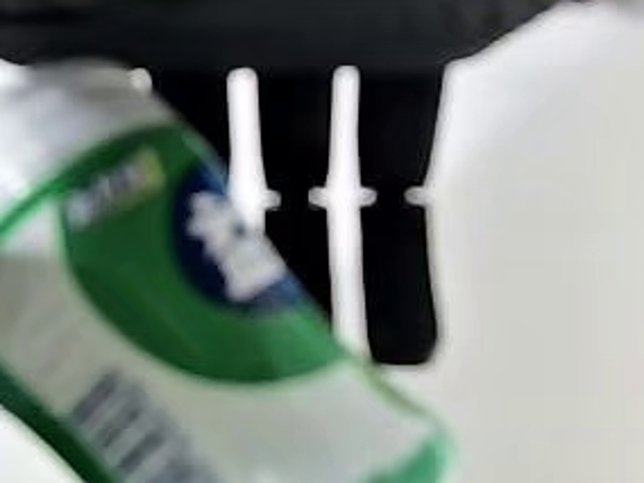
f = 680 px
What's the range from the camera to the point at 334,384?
Somewhere near 8.5 cm.
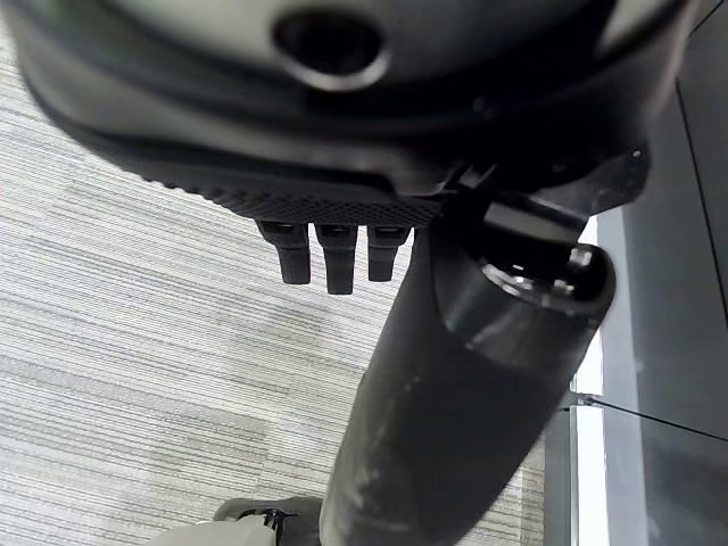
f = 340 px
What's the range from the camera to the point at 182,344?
Somewhere near 54.8 cm.
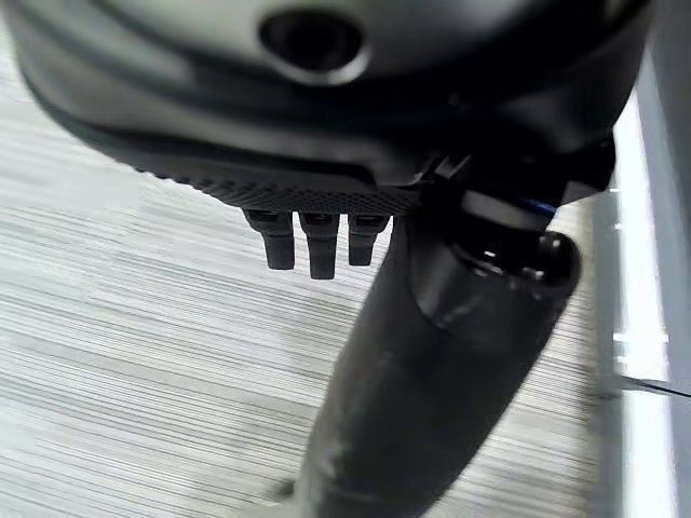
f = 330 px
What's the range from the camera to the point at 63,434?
Somewhere near 48.6 cm.
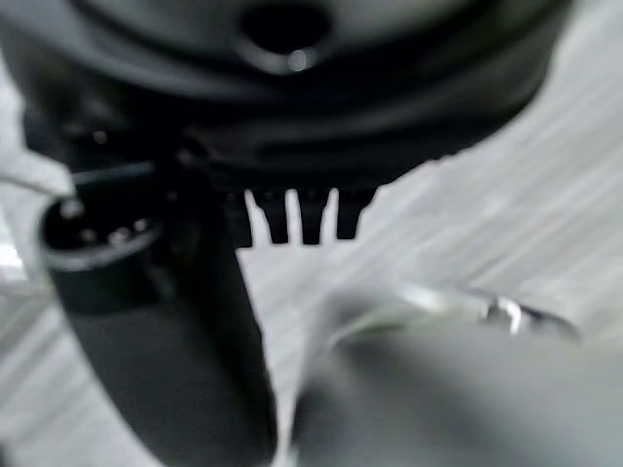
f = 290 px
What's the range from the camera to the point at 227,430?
Somewhere near 7.5 cm.
